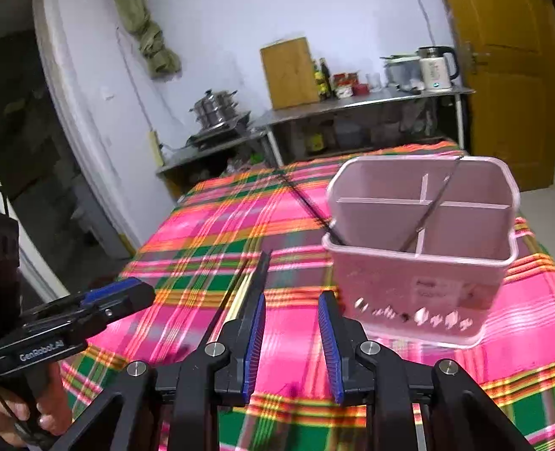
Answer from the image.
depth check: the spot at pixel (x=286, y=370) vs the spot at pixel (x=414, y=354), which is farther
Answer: the spot at pixel (x=286, y=370)
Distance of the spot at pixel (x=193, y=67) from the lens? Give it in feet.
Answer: approximately 4.9 feet
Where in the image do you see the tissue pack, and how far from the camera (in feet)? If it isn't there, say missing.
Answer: missing
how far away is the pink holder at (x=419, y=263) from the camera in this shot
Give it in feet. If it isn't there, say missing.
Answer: approximately 0.5 feet
